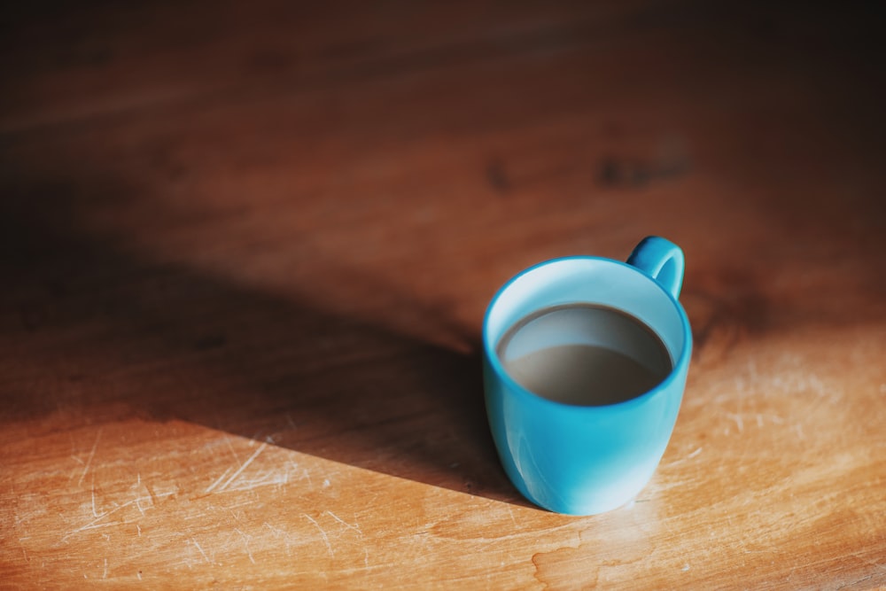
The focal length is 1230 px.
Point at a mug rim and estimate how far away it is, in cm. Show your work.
Pixel: (587, 408)
Edges: (483, 334), (690, 348)
Size in the image = √((690 - 483)² + (348 - 334)²) = 207 px
Real size ≈ 8.3 cm
Depth = focal length · real size / size in the image = 1230 · 8.3 / 207 = 49.3 cm
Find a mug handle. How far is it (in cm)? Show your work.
Pixel: (660, 262)
Edges: (640, 242), (682, 283)
Size in the image = √((682 - 640)² + (283 - 242)²) = 59 px
Real size ≈ 2.6 cm
Depth = focal length · real size / size in the image = 1230 · 2.6 / 59 = 54.2 cm
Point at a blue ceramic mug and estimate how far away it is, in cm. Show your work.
Pixel: (589, 433)
Edges: (557, 510), (645, 239)
Size in the image = √((645 - 557)² + (510 - 239)²) = 285 px
Real size ≈ 12.0 cm
Depth = focal length · real size / size in the image = 1230 · 12.0 / 285 = 51.8 cm
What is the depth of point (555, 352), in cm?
54.4
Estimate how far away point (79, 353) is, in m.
0.623
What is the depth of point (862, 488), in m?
0.561
